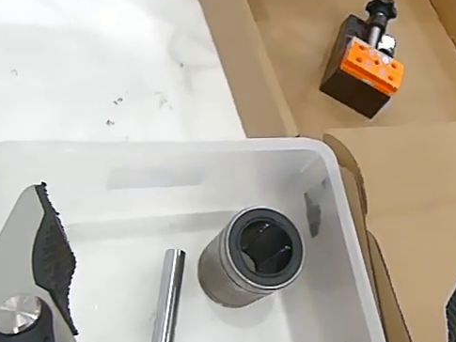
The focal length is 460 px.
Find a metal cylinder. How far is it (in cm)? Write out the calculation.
Pixel: (275, 252)
Edge pixels: (231, 219), (266, 295)
Apparent size = sqrt((266 - 231)^2 + (295 - 219)^2) = 84 px
Actual size: about 4.8 cm
Depth = focal length * actual size / apparent size = 460 * 4.8 / 84 = 26.3 cm
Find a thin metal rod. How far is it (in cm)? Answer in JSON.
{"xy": [174, 259], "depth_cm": 31.1}
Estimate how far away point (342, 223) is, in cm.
27.5
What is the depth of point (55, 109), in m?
0.333
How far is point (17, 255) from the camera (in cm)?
9.6
